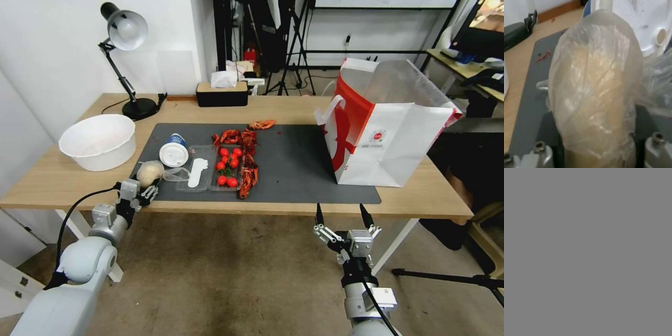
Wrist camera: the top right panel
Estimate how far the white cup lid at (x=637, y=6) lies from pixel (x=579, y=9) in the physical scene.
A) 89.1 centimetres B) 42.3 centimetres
B)
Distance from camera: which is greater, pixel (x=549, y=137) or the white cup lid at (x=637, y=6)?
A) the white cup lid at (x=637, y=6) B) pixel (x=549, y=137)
A)
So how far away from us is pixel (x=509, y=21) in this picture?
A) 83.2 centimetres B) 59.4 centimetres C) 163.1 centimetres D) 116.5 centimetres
B)
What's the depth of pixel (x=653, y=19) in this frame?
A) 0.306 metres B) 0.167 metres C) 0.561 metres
B)
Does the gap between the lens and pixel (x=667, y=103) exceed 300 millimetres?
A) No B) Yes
A)
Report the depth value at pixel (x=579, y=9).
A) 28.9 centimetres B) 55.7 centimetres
B)
